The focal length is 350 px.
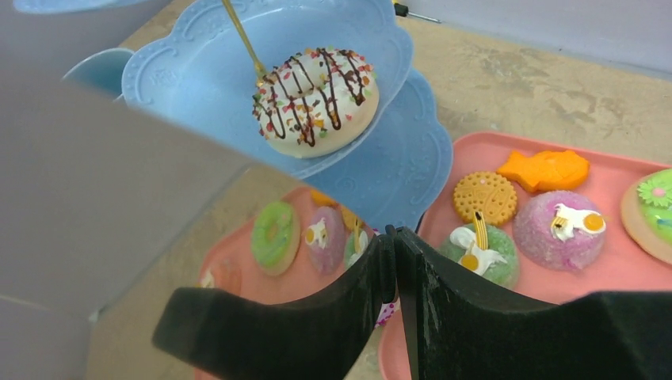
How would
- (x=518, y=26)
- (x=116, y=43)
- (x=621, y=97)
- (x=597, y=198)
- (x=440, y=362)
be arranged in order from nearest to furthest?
(x=440, y=362) < (x=597, y=198) < (x=621, y=97) < (x=518, y=26) < (x=116, y=43)

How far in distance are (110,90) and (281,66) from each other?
0.259m

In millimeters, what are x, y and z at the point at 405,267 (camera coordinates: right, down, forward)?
(21, 24, 113)

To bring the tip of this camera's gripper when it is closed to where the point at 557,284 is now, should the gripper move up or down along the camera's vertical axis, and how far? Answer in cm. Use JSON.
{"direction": "down", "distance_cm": 4.5}

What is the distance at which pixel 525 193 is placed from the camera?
0.265 meters

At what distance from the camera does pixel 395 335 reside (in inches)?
9.35

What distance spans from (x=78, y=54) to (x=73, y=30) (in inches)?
1.26

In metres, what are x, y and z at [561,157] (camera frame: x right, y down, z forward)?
(0.167, -0.029, 0.261)

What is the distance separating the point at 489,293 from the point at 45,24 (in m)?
0.638

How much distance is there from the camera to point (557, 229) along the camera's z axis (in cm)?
21.5

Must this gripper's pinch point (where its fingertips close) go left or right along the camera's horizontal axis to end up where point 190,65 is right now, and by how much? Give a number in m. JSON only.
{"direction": "left", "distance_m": 0.115}

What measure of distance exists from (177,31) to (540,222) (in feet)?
0.977

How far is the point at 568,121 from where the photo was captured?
295 millimetres

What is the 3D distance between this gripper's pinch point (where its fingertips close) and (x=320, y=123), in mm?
57

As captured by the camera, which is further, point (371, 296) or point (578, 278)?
point (578, 278)

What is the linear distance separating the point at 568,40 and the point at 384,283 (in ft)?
1.209

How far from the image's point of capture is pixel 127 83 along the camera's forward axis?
24.0cm

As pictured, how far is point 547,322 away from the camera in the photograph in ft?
0.134

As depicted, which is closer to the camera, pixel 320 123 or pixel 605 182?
pixel 320 123

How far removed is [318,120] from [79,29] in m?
0.532

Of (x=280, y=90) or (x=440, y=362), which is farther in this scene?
(x=280, y=90)

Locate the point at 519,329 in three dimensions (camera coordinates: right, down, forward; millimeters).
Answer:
(24, 18, 46)

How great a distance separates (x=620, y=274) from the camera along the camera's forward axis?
0.751ft

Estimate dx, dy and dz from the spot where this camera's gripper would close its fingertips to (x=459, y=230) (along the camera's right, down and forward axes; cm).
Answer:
(8.0, 0.8, 8.2)

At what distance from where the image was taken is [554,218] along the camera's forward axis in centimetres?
22.4

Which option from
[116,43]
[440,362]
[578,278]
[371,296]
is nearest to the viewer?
[440,362]

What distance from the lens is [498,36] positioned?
377 mm
